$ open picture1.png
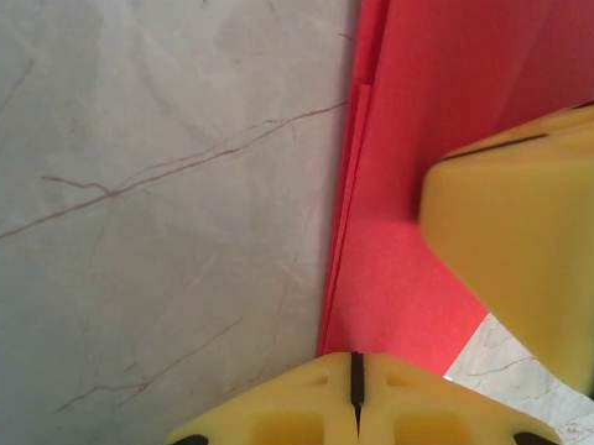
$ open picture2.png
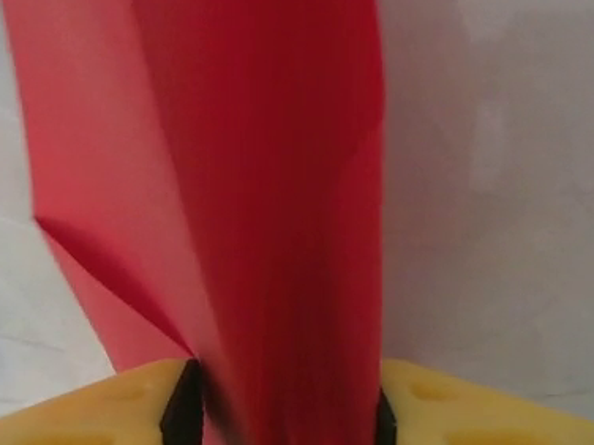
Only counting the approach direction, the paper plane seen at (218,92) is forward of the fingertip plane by 3.2 centimetres.
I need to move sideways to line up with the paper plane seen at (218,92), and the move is 1.0 centimetres left.
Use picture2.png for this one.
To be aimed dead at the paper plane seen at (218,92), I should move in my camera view up.
